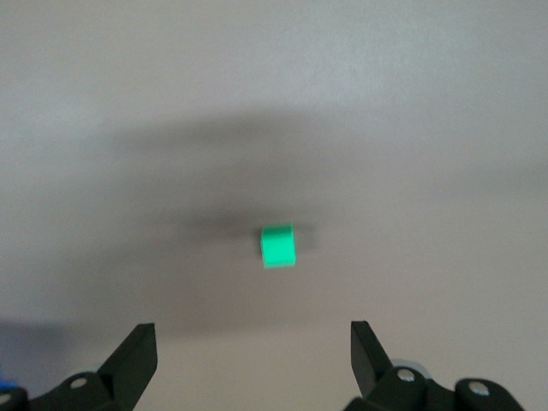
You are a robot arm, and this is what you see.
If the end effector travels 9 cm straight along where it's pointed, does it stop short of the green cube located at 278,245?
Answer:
yes
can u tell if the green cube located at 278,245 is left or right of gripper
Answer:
Should be right.
